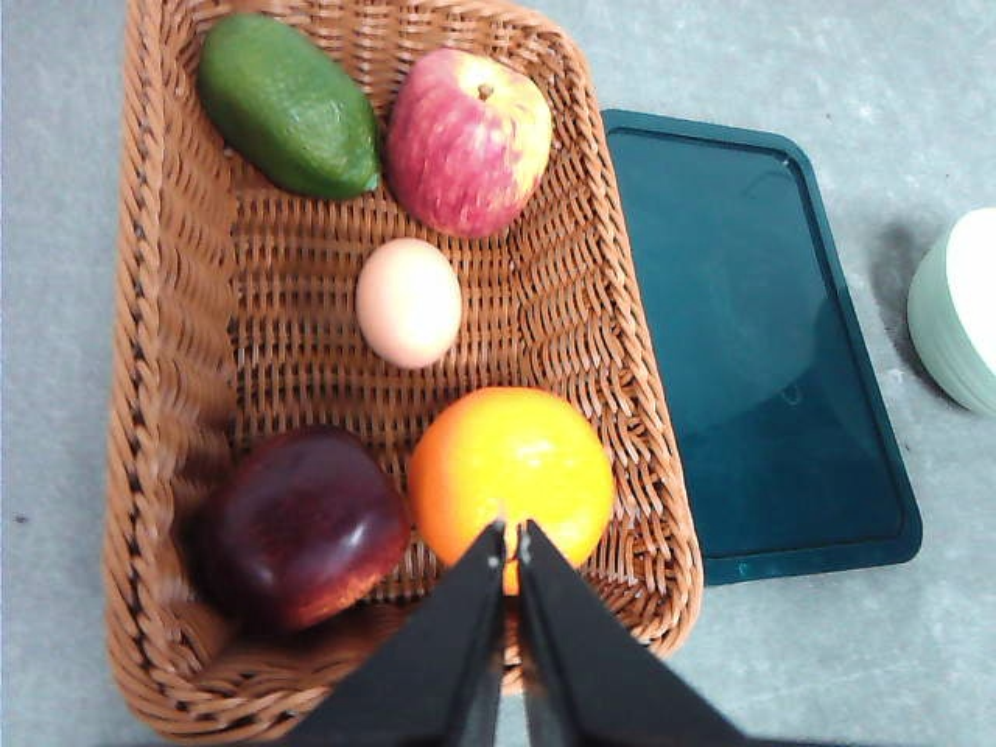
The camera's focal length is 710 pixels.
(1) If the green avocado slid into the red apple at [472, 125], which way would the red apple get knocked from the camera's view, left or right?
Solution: right
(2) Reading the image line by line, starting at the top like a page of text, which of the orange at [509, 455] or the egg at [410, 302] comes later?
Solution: the orange
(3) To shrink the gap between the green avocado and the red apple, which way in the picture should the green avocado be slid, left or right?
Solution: right
